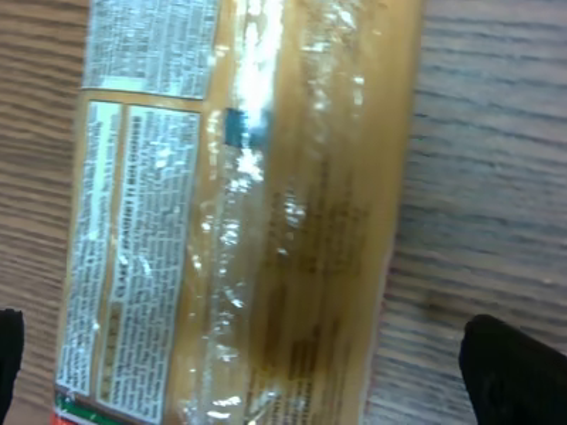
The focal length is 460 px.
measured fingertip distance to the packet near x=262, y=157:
3.8 cm
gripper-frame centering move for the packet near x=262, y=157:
0.4 cm to the right, then 3.1 cm up
